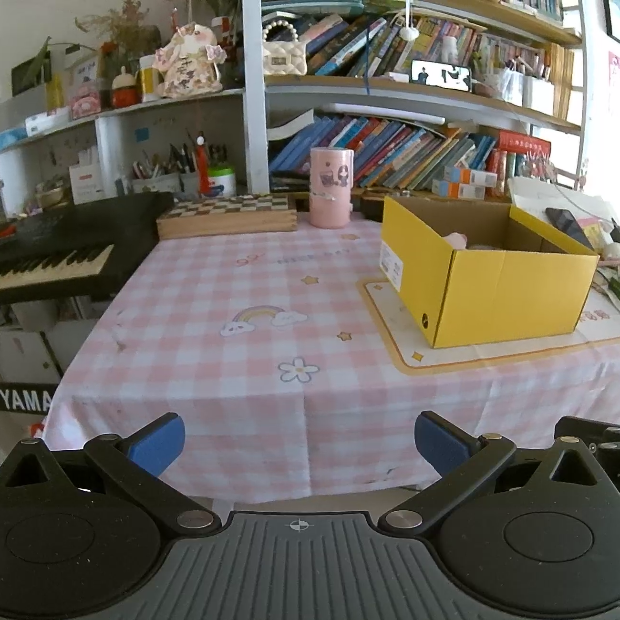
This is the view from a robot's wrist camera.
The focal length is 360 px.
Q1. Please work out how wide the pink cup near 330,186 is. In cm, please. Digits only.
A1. 8.4

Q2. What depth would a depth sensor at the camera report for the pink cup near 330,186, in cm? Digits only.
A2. 65.0

